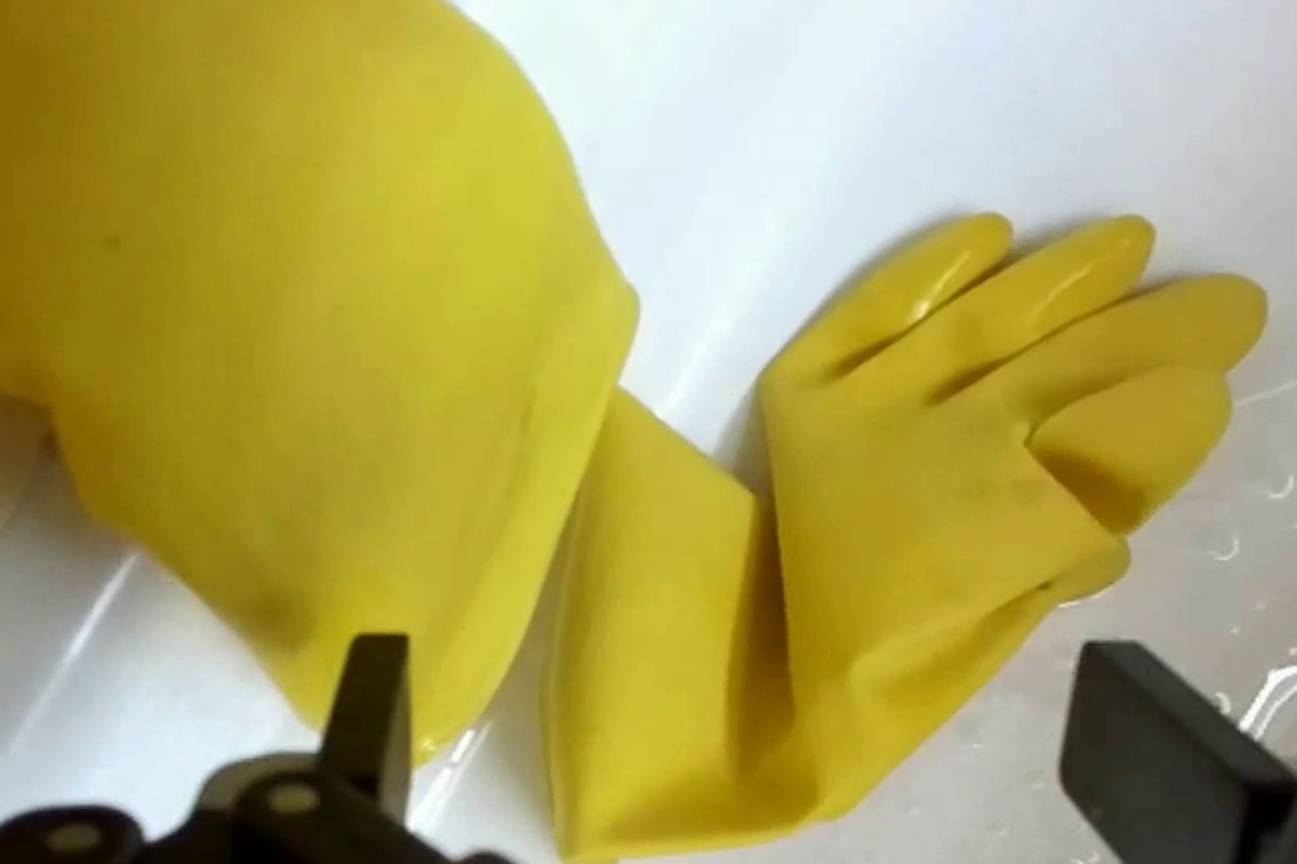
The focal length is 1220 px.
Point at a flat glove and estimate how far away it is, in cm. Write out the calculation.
Location: (877, 561)
Edges: (548, 767), (1153, 241)
Size in the image = √((1153 − 548)² + (767 − 241)²) = 802 px
Actual size ≈ 21.2 cm
Distance from the camera = focal length × actual size / size in the image = 1220 × 21.2 / 802 = 32.2 cm
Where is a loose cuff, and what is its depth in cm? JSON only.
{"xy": [427, 507], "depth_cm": 20.5}
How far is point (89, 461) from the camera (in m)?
0.16
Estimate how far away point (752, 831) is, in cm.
30.7
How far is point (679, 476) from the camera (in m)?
0.31
